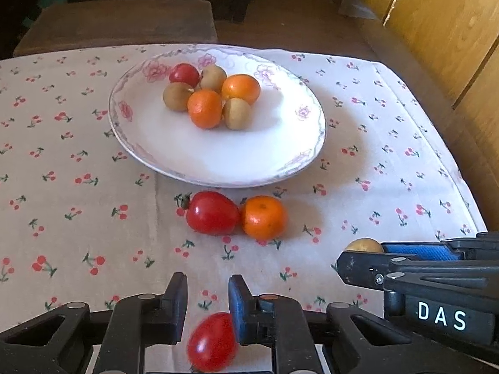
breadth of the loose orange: 3.3 centimeters
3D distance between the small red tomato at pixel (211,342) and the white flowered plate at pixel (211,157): 15.1 centimeters
